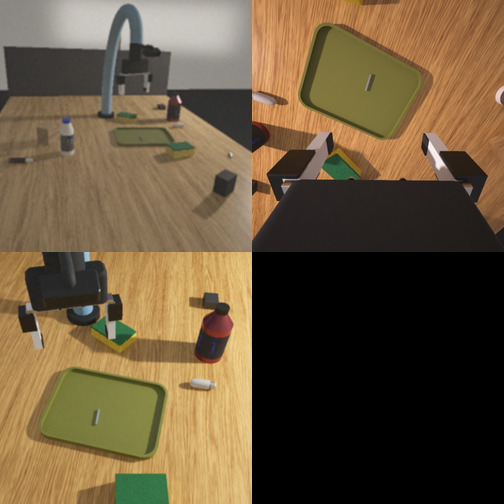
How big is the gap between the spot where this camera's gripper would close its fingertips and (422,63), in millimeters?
228

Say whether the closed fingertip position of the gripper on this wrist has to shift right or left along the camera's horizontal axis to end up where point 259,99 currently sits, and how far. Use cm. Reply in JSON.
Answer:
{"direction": "left", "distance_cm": 26.7}

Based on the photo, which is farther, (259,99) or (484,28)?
(259,99)

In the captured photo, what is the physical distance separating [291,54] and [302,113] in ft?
0.43

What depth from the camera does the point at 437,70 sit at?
325 millimetres

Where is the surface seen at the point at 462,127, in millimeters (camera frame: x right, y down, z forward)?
(215, 3, 378)

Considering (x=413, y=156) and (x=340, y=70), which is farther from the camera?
(x=413, y=156)

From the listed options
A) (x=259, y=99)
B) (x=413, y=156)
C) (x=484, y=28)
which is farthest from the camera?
(x=413, y=156)

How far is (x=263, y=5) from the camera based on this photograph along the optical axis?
0.28 meters

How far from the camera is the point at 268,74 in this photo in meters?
0.33

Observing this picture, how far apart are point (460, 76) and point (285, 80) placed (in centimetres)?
39.1

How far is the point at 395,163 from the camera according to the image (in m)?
0.43

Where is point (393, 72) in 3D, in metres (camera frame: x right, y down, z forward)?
(0.035, -0.116, 0.325)

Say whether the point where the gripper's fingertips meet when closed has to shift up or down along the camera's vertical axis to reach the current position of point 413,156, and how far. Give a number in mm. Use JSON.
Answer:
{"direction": "down", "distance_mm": 68}

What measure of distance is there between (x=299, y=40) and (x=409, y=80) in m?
0.24

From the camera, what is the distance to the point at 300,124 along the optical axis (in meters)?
0.38

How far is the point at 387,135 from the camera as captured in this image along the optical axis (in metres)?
0.39

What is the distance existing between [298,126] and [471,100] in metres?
0.43

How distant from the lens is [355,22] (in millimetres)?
291

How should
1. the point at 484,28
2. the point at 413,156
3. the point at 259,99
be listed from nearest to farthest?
the point at 484,28 → the point at 259,99 → the point at 413,156

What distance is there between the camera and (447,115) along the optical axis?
367 millimetres

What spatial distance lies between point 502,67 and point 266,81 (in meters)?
0.52

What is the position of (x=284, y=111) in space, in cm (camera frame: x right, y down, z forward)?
(-23.2, -3.5, 36.8)

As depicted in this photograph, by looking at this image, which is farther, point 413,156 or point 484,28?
point 413,156

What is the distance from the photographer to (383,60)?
1.033 ft

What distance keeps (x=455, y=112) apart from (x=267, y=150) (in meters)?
0.51

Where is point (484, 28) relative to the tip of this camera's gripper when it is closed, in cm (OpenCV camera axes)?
(20.9, -20.8, 11.6)
